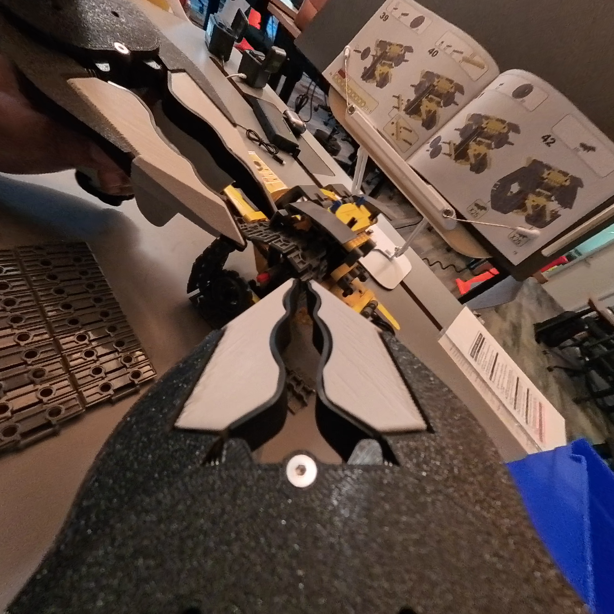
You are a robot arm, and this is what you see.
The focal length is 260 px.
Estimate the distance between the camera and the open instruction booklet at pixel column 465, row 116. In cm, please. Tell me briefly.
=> Looks like 29.4 cm.
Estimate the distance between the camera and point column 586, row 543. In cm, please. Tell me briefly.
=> Looks like 15.8 cm.
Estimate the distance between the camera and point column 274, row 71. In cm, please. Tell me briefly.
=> Looks like 61.4 cm.
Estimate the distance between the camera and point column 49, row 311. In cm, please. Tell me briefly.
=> Looks like 15.9 cm.
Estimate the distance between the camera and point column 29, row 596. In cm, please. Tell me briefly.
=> Looks like 4.0 cm.
